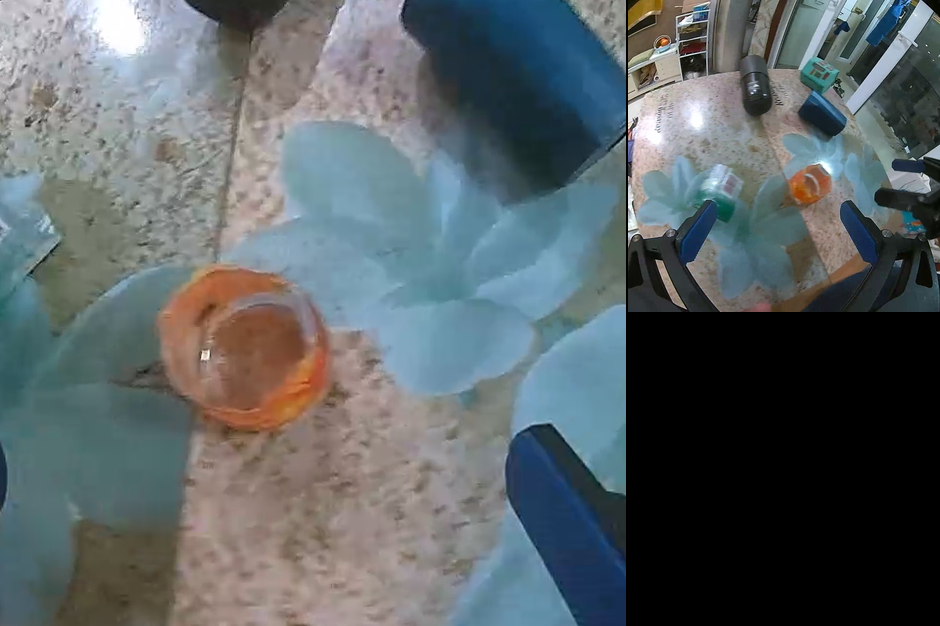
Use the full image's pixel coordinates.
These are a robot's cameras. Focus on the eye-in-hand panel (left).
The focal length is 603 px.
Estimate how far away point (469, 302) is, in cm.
26.1
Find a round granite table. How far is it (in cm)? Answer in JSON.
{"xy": [354, 573], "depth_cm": 23.4}
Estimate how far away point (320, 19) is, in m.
0.329
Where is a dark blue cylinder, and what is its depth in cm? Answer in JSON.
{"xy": [524, 74], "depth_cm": 23.4}
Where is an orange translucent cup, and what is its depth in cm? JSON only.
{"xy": [246, 347], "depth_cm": 27.7}
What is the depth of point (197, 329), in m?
0.275
